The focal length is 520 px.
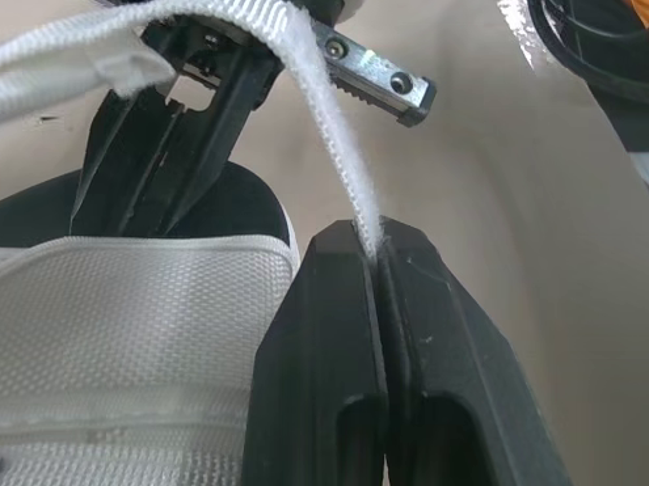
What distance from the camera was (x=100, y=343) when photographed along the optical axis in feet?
0.314

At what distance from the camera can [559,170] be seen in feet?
0.697

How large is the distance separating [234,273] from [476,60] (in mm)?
203

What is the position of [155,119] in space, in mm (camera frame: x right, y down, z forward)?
(-43, -31, 129)

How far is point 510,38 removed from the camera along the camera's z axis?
0.281 metres

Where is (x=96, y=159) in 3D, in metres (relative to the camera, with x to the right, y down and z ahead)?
(-0.057, -0.021, 0.127)

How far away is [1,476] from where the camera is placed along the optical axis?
0.075 meters

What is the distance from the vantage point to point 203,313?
0.103 meters

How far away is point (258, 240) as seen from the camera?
0.131 m

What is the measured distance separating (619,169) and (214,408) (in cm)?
20.3

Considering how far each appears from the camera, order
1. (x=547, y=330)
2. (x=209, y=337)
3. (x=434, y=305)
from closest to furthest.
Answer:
1. (x=434, y=305)
2. (x=209, y=337)
3. (x=547, y=330)

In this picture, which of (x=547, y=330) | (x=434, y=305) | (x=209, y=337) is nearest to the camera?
(x=434, y=305)

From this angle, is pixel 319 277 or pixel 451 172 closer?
pixel 319 277

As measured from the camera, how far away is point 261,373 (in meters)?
0.061

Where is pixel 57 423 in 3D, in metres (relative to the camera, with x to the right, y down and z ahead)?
(-0.042, 0.029, 0.082)

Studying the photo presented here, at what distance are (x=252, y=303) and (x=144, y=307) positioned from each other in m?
0.021

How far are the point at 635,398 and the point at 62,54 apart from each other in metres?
0.166

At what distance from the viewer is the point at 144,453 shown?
78 millimetres

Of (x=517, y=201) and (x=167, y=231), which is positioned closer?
(x=167, y=231)

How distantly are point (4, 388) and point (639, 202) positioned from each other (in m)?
0.219

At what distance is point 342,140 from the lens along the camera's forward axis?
0.077 meters

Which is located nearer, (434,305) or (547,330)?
(434,305)
